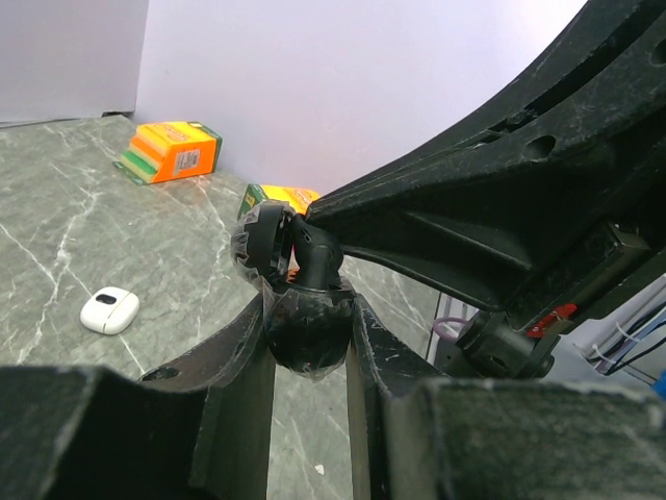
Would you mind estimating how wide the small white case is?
~45 mm.

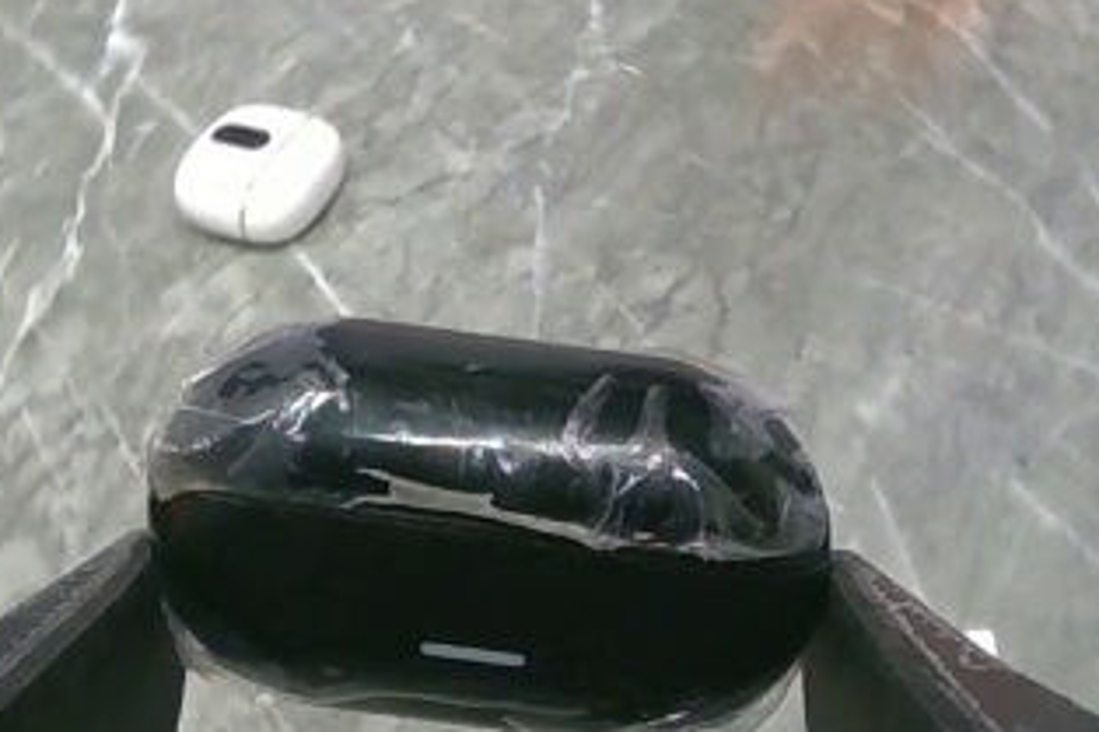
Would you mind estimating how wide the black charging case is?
~36 mm.

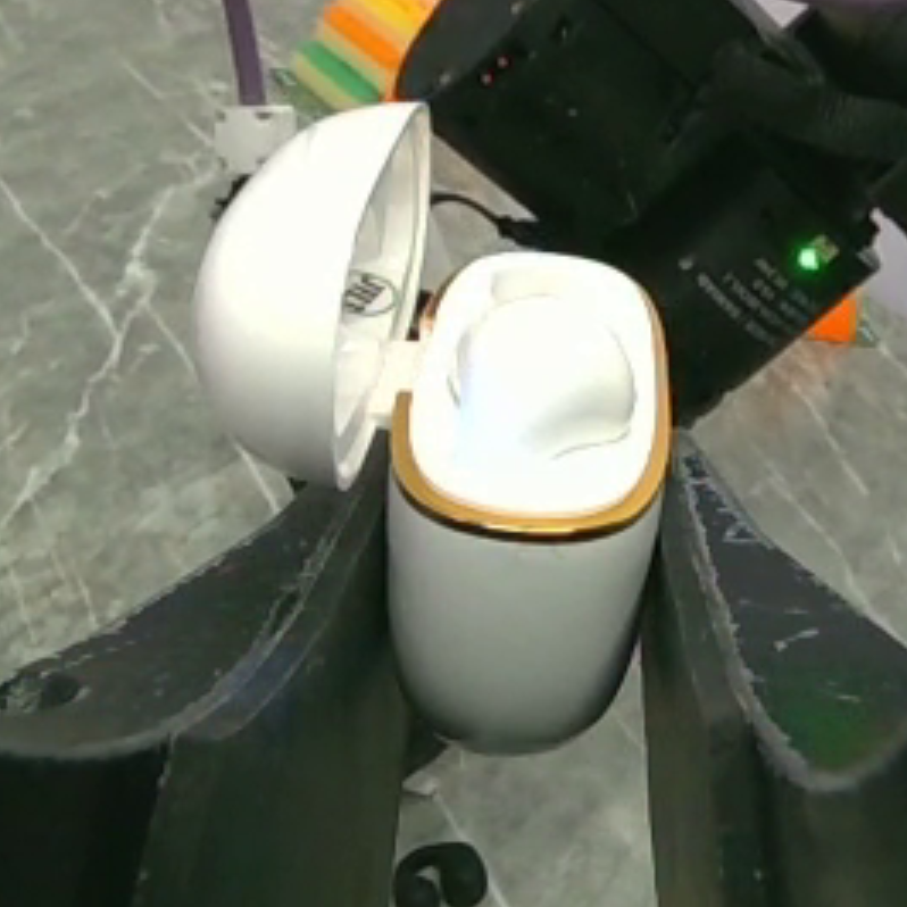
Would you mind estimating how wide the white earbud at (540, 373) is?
~16 mm.

